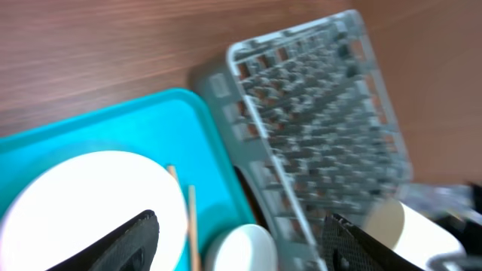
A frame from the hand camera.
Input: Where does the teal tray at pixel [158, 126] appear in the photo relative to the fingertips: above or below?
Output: above
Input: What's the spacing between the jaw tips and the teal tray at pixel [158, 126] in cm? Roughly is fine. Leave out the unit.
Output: 29
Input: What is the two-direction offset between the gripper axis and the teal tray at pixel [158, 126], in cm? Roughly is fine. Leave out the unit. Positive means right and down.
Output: (-12, 7)
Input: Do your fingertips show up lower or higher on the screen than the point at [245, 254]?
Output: higher
